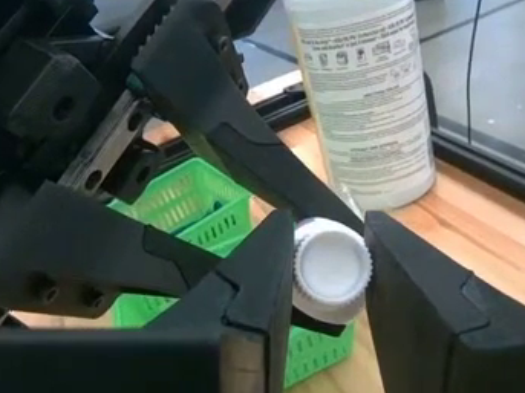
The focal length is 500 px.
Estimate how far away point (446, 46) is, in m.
3.047
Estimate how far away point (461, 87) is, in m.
2.525
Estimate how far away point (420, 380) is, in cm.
7.0
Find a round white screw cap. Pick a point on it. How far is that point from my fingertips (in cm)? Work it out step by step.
Where the fingertips would meet: pixel (336, 229), depth ≈ 10.9 cm
Round white screw cap: pixel (329, 266), depth ≈ 9.6 cm
Ahead = object depth − fingertip depth = 9.6 − 10.9 = -1.3 cm
Right of the fingertips ≈ -0.3 cm
Down from the fingertips ≈ 0.5 cm
Distance = √(ahead² + right² + down²) = √((-1.3)² + (-0.3)² + 0.5²) = 1.4 cm
